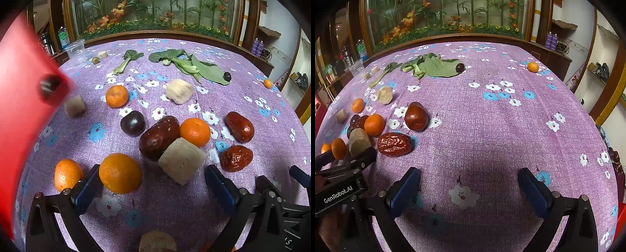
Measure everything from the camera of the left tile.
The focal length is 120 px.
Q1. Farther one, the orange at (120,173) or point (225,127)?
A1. Point (225,127)

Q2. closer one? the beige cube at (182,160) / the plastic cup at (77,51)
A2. The beige cube

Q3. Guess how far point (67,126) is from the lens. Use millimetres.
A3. 145 mm

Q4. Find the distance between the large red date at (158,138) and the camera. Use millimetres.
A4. 104 mm

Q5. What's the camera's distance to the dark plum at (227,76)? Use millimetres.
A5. 216 mm

